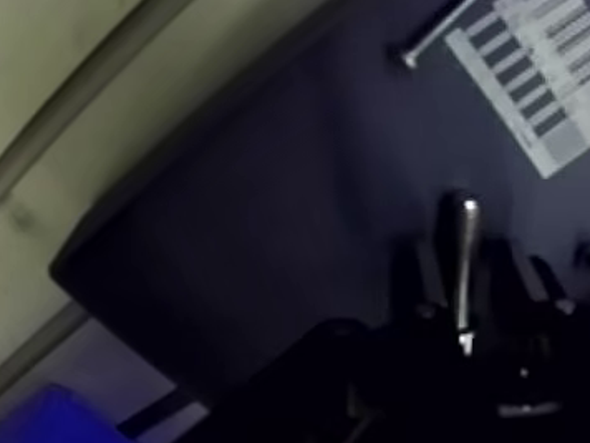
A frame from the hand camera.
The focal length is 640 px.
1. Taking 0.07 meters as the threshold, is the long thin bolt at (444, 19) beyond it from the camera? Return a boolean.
true
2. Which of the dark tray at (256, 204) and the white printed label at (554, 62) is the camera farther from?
dark tray
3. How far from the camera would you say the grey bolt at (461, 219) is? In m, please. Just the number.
0.170
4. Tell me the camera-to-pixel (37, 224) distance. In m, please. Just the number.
0.194
